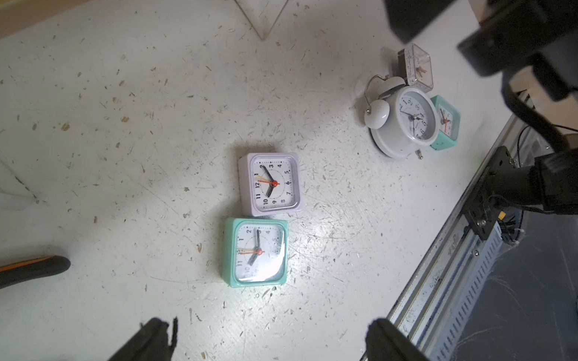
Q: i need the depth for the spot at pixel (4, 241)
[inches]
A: I'd say 6.5 inches.
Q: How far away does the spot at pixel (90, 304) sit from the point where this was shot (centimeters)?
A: 18.4 centimeters or so.
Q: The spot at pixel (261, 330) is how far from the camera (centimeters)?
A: Around 25.0 centimeters.
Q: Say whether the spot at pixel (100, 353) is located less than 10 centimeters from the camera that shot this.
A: no
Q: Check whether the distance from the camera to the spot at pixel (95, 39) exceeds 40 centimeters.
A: no
